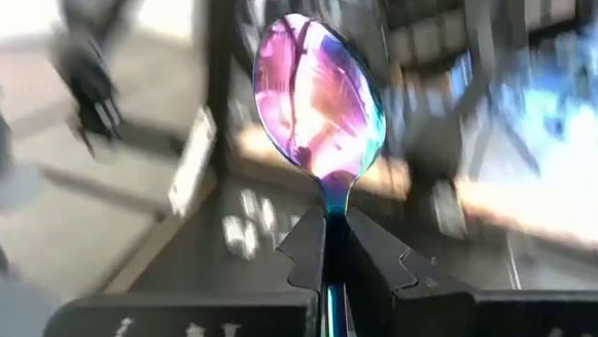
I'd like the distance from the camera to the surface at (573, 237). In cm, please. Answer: 58.7
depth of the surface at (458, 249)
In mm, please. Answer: 531
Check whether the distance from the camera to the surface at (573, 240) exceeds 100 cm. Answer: No.
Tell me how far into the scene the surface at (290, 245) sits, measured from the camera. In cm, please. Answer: 7.7
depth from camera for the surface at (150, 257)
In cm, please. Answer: 42.8
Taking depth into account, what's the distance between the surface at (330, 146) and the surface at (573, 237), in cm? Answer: 69.7
